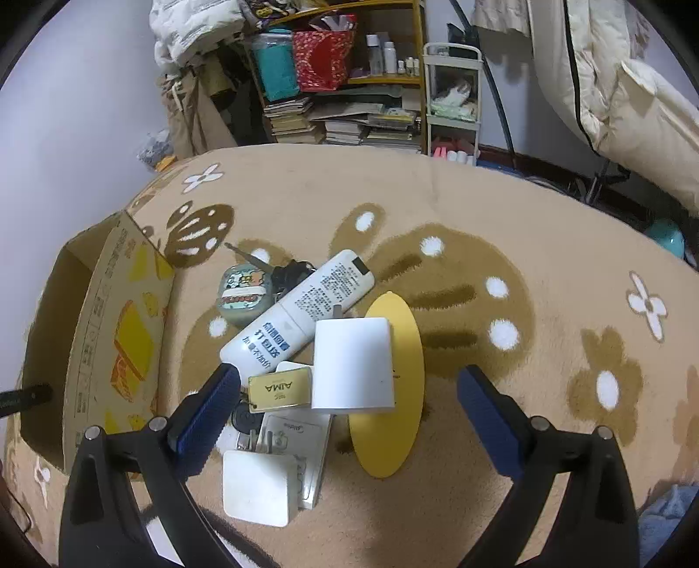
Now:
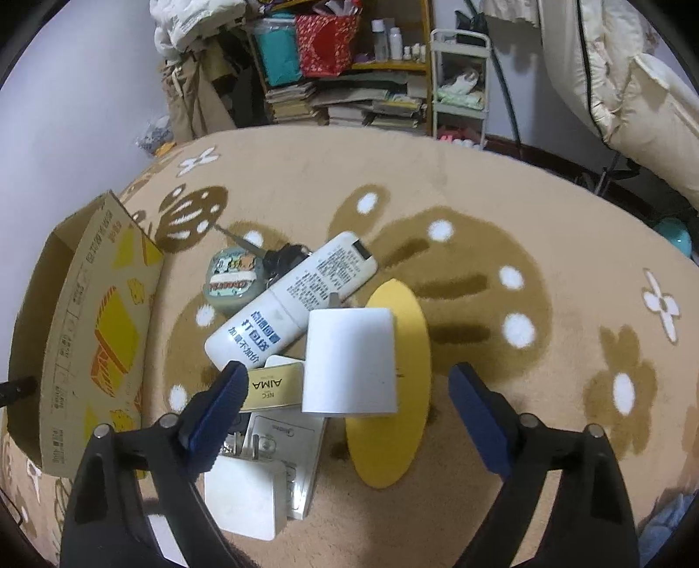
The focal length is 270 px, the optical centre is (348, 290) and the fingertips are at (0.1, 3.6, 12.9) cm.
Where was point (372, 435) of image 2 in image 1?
[373, 430]
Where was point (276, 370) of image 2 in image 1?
[286, 374]
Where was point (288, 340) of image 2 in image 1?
[297, 347]
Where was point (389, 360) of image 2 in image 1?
[387, 363]
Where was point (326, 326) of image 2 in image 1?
[331, 334]
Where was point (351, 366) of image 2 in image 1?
[354, 368]
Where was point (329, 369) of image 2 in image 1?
[335, 372]
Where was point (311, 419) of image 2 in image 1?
[319, 417]
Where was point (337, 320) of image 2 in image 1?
[341, 328]
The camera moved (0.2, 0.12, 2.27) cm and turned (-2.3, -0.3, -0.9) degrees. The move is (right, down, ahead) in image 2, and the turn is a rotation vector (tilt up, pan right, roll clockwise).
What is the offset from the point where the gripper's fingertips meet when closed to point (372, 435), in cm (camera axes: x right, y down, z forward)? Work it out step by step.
Same point in image 1: (373, 430)
Lens distortion: large, but it has little effect on this depth
With the camera's turn undone = (373, 430) rotated by (2.3, 0.3, 0.9) degrees = (372, 417)
Shift in y = 417 - 435 = -18 px
Pixels from centre = 417 - 290 = 127 px
Depth = (focal length × move down - pixels from centre × move ahead) / shift = (270 × 0.12 - 127 × 2.27) / (-18) = (32.4 - 288.29) / (-18) = -255.89 / (-18) = 14.2 cm
Right of the camera ≈ 1.4 cm
Down from the camera ≈ 8.6 cm
From the fingertips = (right, down, depth) - fingertips = (1.4, 8.6, 14.2) - (0.1, 3.6, 12.9) = (1.3, 5.0, 1.3) cm
If I closed now, would that point be between the fingertips? no
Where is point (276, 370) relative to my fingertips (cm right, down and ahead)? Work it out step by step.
Same point in image 1: (286, 374)
Lens distortion: too large to triangulate
Estimated depth ≈ 16.1 cm
Right of the camera ≈ -4.6 cm
Down from the camera ≈ 5.1 cm
From the fingertips = (right, down, depth) - fingertips = (-4.6, 5.1, 16.1) - (0.1, 3.6, 12.9) = (-4.7, 1.5, 3.2) cm
If I closed now, would that point be between the fingertips? no
